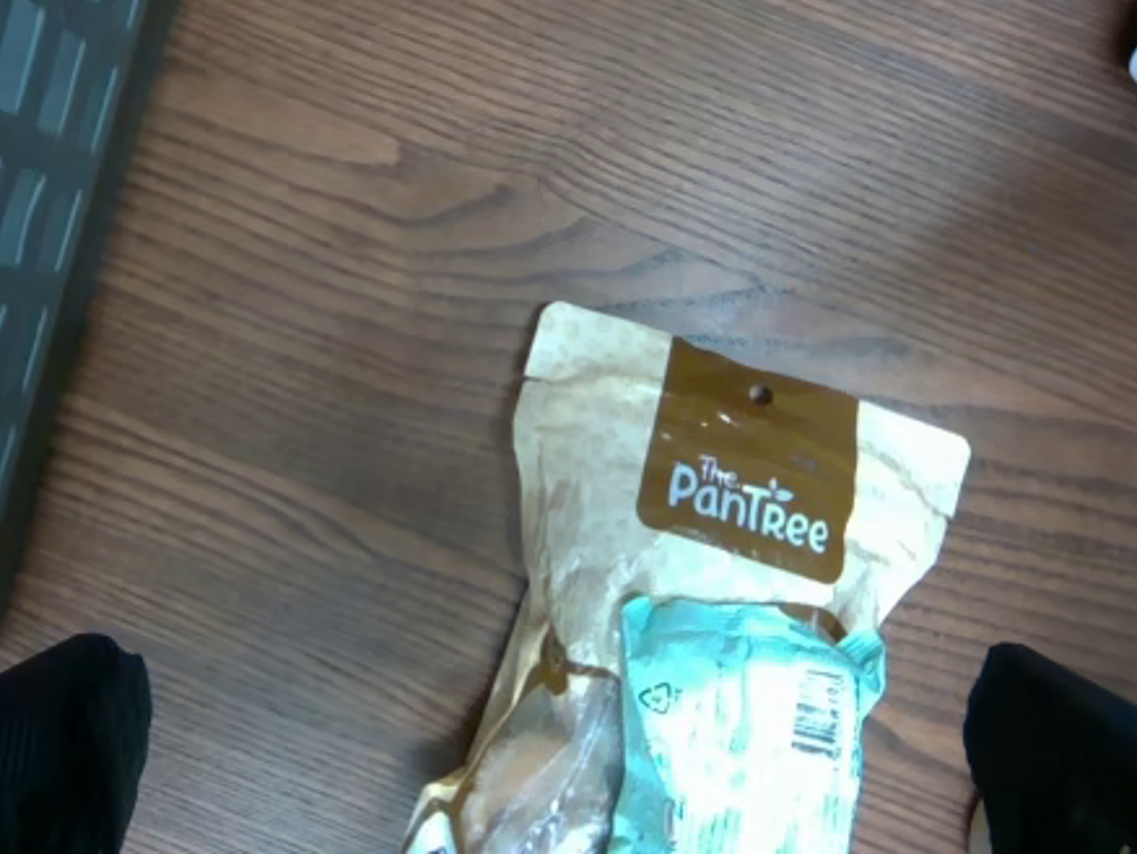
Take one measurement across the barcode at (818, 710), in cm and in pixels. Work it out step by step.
Real size ≈ 2.3 cm
Endpoints: (815, 755), (822, 669)
Apparent size = √((822 - 815)² + (755 - 669)²) = 86 px
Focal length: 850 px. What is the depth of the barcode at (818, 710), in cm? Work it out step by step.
Depth = focal length × real size / apparent size = 850 × 2.3 / 86 = 22.7 cm
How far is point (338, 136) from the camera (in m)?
0.287
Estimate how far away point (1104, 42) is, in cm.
28.3
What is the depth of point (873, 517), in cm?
27.0
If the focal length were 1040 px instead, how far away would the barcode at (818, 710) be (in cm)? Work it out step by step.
Depth = focal length × real size / apparent size = 1040 × 2.3 / 86 = 27.8 cm
